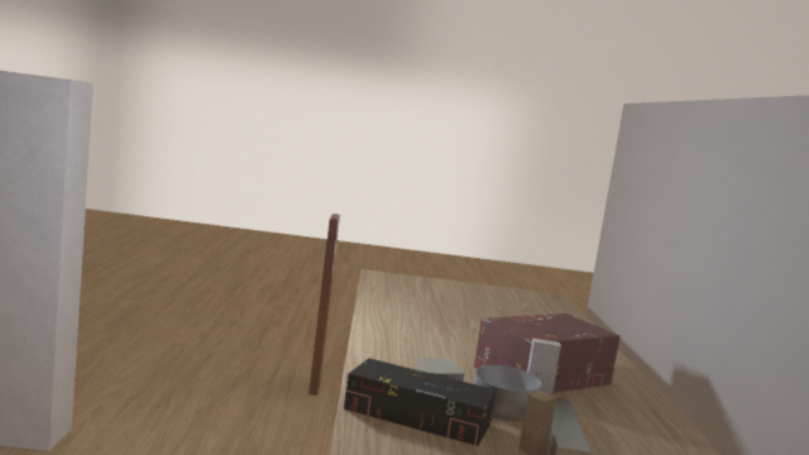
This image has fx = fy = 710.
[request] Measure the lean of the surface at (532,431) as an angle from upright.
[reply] 0 degrees
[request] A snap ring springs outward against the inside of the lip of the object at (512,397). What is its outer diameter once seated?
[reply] 0.103m
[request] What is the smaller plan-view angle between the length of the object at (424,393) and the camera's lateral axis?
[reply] 19 degrees
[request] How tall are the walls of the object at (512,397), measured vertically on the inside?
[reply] 0.052m
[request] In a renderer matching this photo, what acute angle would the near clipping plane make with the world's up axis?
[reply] 9 degrees
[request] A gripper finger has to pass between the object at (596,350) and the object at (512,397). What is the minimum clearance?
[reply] 0.028m
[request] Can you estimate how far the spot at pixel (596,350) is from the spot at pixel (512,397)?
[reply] 0.274m
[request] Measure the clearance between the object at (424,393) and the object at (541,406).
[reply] 0.053m
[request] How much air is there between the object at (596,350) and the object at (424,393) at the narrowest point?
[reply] 0.148m
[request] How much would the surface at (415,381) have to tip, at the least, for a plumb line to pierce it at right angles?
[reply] 0 degrees
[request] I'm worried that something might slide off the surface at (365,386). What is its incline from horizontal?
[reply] 89 degrees
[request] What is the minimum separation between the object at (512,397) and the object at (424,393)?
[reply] 0.015m
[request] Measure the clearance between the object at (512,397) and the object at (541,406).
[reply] 0.063m
